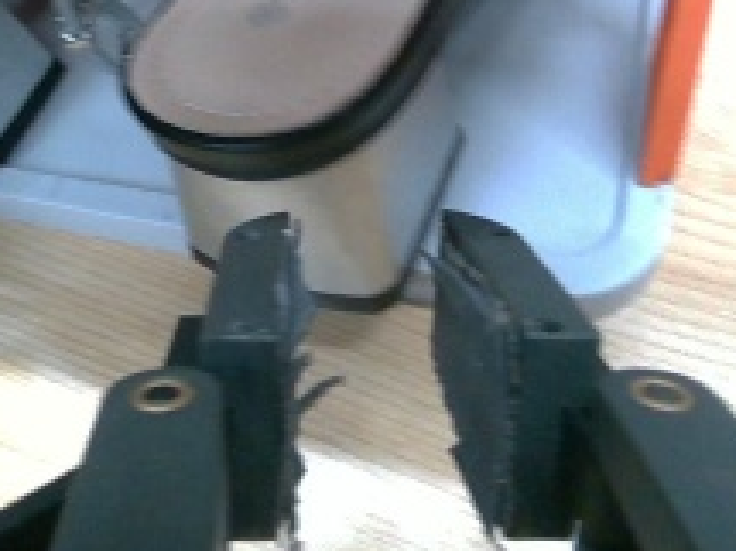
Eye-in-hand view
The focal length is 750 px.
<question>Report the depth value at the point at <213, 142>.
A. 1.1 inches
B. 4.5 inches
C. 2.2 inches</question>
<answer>B.</answer>
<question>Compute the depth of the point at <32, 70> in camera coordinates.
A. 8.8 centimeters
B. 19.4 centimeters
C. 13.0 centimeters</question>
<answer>B.</answer>
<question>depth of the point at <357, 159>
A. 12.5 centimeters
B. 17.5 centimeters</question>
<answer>A.</answer>
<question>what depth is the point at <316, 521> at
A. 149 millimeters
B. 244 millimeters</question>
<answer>A.</answer>
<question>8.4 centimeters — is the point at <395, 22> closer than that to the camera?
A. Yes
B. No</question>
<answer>B.</answer>
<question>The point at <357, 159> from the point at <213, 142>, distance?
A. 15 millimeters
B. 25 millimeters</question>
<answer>B.</answer>
